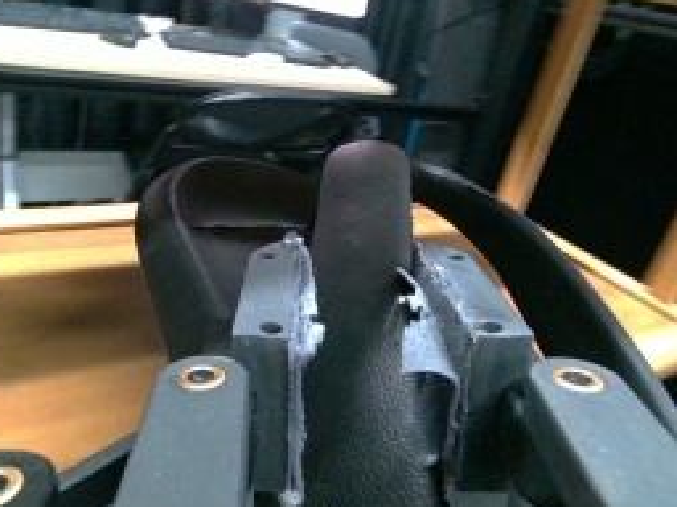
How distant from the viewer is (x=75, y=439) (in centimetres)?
18.9

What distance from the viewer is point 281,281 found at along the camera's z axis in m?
0.097

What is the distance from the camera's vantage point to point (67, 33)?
48.51 inches

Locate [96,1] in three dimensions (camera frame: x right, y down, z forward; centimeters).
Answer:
(-72.7, -75.9, 169.2)

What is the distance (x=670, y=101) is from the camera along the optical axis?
108.1 cm

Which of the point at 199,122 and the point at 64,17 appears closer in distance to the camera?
the point at 199,122

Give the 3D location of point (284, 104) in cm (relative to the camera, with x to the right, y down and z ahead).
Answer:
(-11.3, -30.9, 119.0)

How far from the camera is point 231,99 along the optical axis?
1080 millimetres

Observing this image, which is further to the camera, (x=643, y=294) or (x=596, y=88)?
(x=596, y=88)

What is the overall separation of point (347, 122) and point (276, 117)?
0.185 meters

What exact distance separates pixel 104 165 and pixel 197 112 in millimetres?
623

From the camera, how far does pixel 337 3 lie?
160.0 cm

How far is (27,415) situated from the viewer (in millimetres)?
192

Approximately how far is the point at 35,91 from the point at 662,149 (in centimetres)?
112.6

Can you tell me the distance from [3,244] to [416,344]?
264 mm

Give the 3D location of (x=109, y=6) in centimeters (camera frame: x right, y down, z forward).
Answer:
(-69.4, -75.0, 171.2)

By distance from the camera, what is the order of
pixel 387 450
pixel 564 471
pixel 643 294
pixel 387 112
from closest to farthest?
pixel 564 471 → pixel 387 450 → pixel 643 294 → pixel 387 112

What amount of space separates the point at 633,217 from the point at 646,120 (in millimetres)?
186

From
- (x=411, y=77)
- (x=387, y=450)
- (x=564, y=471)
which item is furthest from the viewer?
(x=411, y=77)

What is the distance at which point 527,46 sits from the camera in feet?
4.181

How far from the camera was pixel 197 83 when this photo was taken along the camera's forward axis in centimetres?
110.3

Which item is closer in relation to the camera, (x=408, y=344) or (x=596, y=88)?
(x=408, y=344)

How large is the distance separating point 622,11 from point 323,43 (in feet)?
2.754
